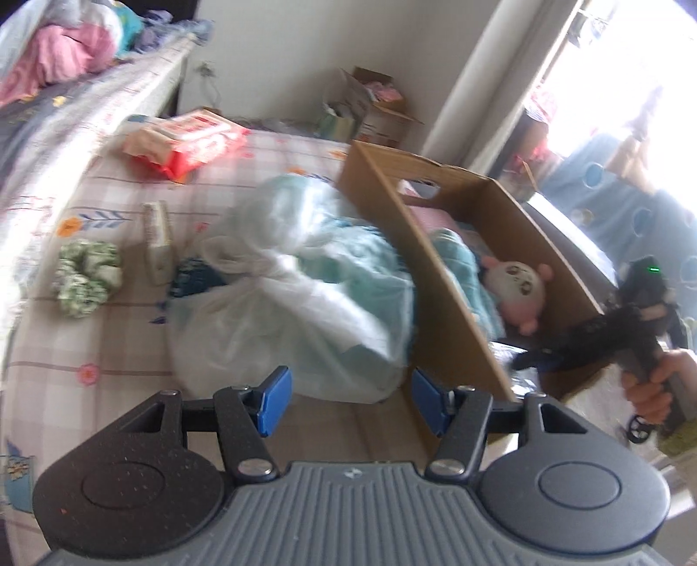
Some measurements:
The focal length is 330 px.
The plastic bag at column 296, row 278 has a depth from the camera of 22.4 cm.
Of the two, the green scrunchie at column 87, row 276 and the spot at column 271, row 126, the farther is the spot at column 271, row 126.
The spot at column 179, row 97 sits 143.6 cm from the camera.
